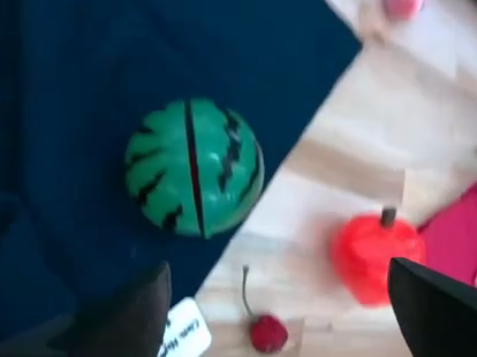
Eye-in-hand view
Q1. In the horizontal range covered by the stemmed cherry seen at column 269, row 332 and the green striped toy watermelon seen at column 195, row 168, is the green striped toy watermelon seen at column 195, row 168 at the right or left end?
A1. left

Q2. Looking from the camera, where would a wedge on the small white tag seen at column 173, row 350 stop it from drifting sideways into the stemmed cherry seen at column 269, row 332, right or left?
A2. right

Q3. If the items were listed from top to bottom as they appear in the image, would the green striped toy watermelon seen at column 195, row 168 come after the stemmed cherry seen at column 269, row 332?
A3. no

